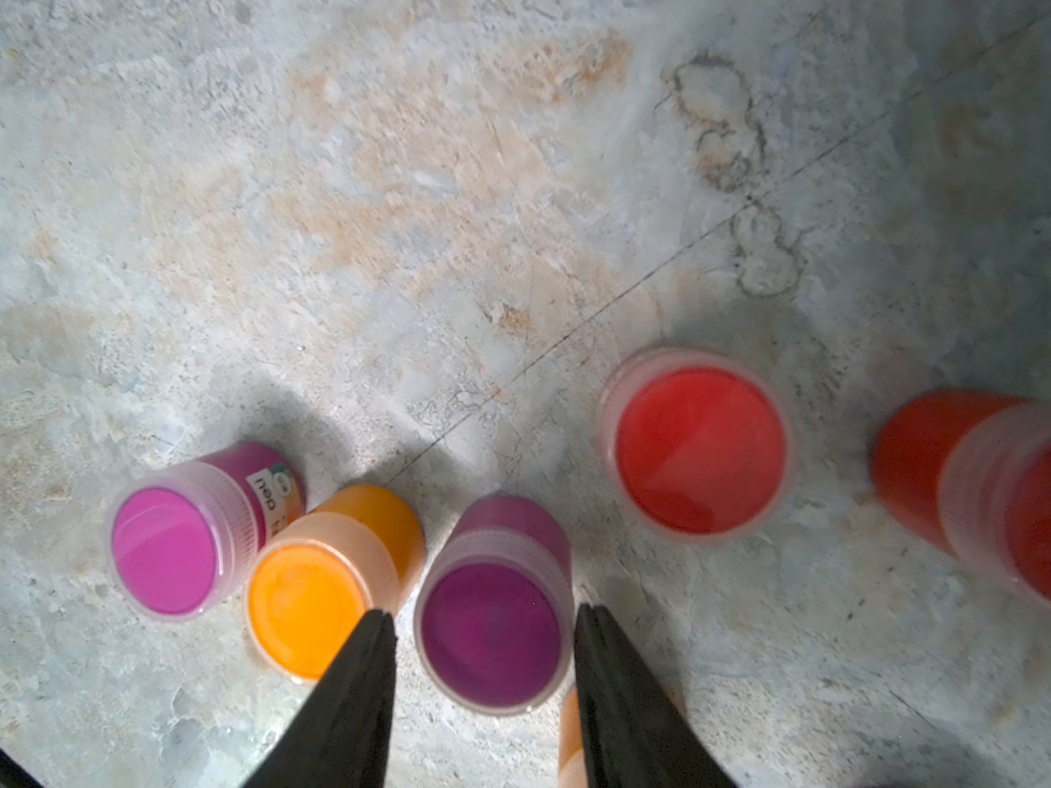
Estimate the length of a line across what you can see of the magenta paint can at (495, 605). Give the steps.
True size ≈ 3.2 cm
Endpoints: (416, 605), (573, 605)
Size in pixels = 573 - 416 = 157 px
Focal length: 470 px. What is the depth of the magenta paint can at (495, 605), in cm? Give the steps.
Depth = focal length · true size / size in pixels = 470 · 3.2 / 157 = 9.6 cm
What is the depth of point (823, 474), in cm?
11.2
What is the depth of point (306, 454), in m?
0.14
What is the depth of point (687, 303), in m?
0.12
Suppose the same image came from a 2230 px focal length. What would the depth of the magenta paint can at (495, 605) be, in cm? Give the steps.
Depth = focal length · true size / size in pixels = 2230 · 3.2 / 157 = 45.5 cm
